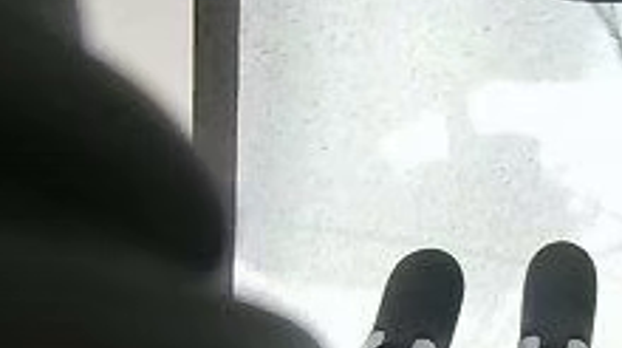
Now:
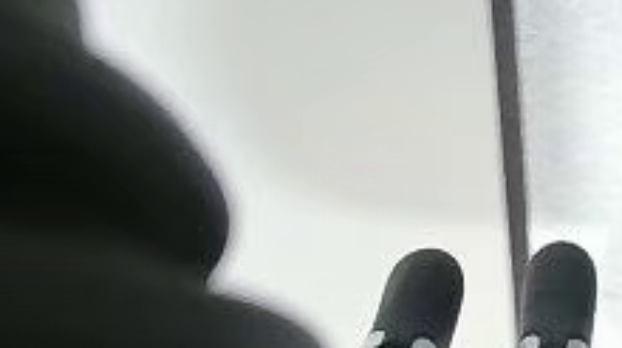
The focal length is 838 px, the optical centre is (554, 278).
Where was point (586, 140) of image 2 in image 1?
[311, 59]
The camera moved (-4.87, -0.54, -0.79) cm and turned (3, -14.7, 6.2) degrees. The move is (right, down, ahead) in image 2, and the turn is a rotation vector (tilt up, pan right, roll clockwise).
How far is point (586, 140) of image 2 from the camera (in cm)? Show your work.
In image 1: (311, 59)
Lens distortion: small
With the camera's turn undone = (311, 59) rotated by (-3, 14.7, -6.2) degrees = (515, 128)
Disparity in x = 515 − 586 = -71 px
Pixels from centre = 515 − 554 = -39 px
Depth = (focal length × move right − pixels from centre × move ahead) / disparity = (838 × (-4.87) − (-39) × (-0.79)) / (-71) = (-4081.06 − 30.81) / (-71) = -4111.87 / (-71) = 57.9 cm
